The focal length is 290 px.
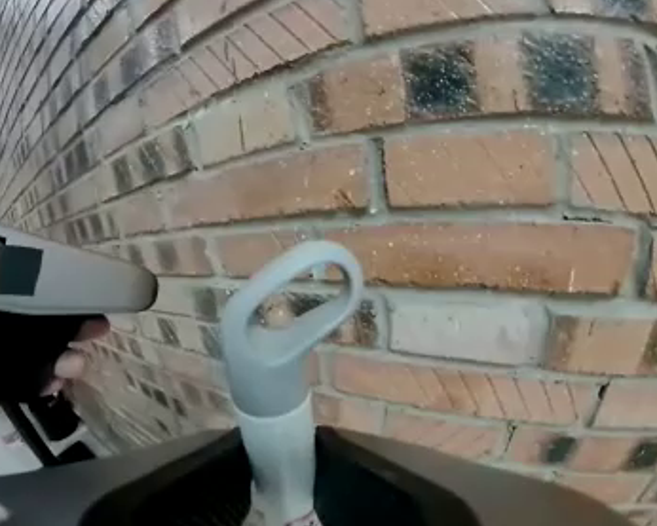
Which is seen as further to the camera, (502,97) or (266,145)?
(266,145)

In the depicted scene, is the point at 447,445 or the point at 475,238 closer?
the point at 475,238

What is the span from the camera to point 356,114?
19.7cm

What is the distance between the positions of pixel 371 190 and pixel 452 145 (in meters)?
0.064

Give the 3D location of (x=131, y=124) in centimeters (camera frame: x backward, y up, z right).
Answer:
(-28.5, 17.4, -23.2)

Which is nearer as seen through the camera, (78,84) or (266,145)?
(266,145)

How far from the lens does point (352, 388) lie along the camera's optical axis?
275 millimetres

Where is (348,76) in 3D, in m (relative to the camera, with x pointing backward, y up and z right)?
(-0.190, 0.133, 0.017)

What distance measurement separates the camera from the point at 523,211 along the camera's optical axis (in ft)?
0.570

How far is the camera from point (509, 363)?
0.671 ft

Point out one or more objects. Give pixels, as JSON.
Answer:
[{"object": "smooth grey loop-topped broom handle", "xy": [264, 413]}]

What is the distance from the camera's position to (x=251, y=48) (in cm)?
20.7

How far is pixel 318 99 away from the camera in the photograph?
0.667 feet

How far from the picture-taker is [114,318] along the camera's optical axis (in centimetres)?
46.3

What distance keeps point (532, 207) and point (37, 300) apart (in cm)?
26.5

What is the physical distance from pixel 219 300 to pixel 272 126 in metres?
0.199

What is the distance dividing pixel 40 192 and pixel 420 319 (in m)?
0.797

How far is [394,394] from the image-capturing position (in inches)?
10.09
